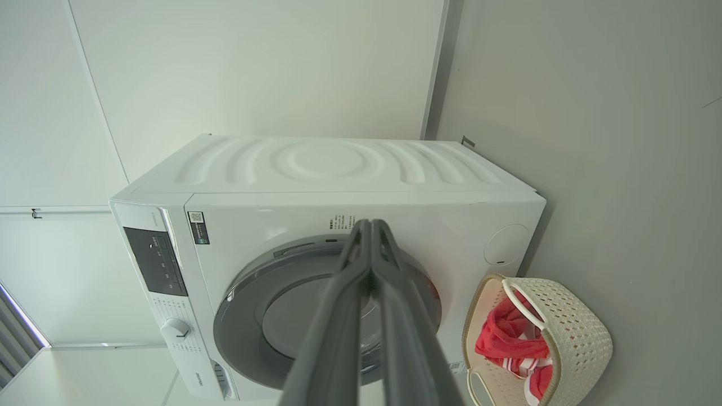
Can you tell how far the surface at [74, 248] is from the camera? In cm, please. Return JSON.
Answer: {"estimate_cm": 106.6}
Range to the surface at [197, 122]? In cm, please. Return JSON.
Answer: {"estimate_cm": 91.3}
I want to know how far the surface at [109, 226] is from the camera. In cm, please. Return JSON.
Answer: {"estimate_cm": 104.6}
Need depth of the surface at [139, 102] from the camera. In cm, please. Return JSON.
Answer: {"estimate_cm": 86.2}
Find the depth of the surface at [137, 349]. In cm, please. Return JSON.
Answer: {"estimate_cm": 135.2}
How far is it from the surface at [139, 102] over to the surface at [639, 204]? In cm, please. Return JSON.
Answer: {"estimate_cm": 125.6}
